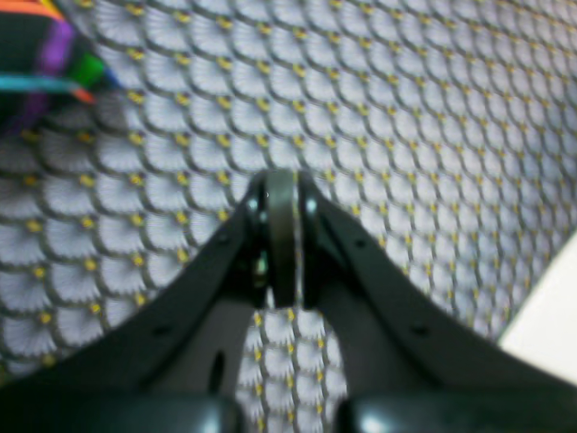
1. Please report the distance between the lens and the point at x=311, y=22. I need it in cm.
24.5
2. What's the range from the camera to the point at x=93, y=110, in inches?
8.0
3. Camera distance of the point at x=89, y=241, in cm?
20.9
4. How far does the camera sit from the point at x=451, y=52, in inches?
11.5
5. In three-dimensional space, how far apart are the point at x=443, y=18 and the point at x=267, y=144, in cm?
19.7
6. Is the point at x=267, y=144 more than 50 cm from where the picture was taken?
nope
